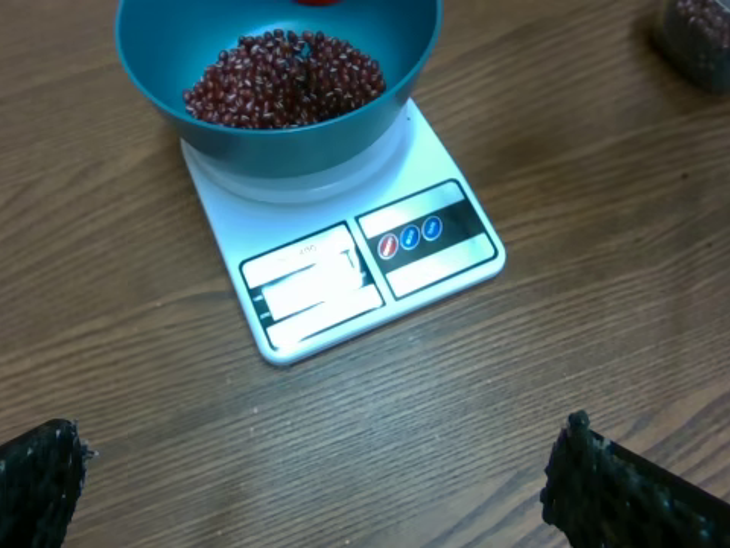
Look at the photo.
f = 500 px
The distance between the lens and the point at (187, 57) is 29.6 centimeters.
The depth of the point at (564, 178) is 33.7 centimeters.
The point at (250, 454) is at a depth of 25.6 centimeters.
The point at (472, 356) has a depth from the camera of 28.3 centimeters.
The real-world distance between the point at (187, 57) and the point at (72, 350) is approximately 19.0 centimeters.
